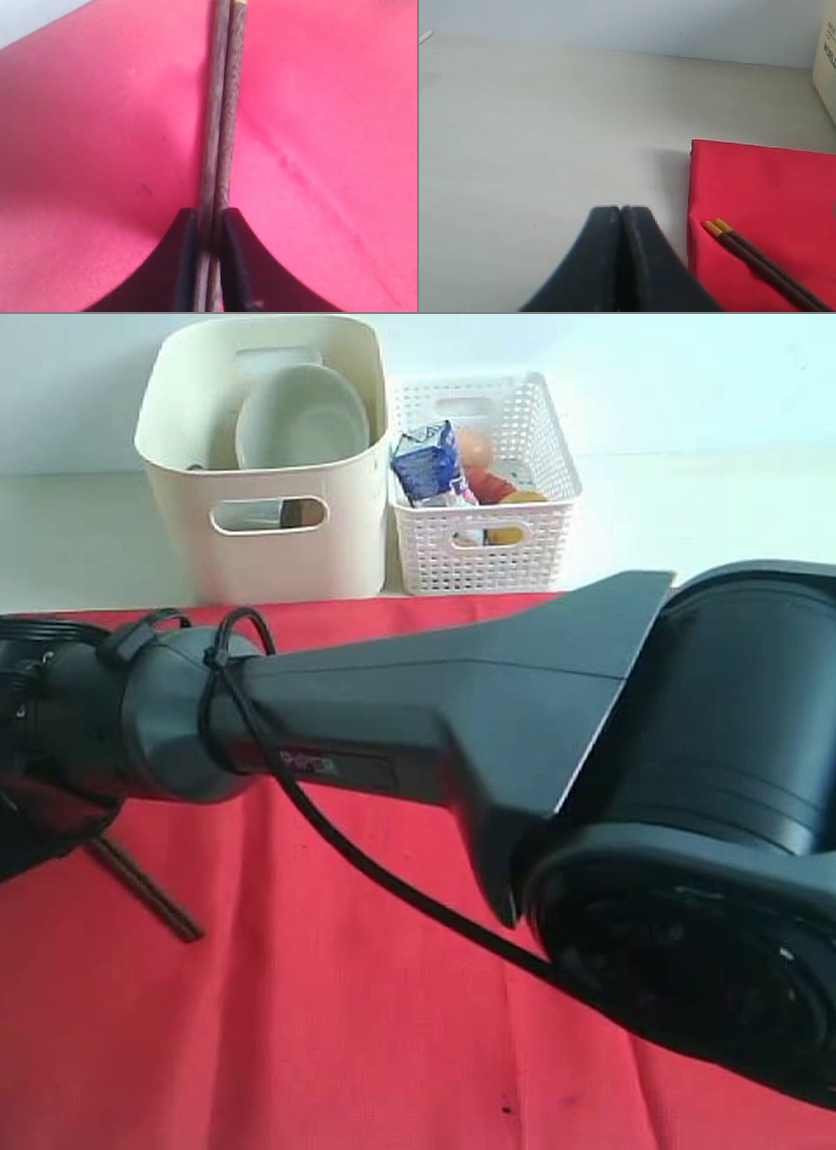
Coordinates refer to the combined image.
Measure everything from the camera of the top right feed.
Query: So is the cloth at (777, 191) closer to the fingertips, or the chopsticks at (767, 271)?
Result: the chopsticks
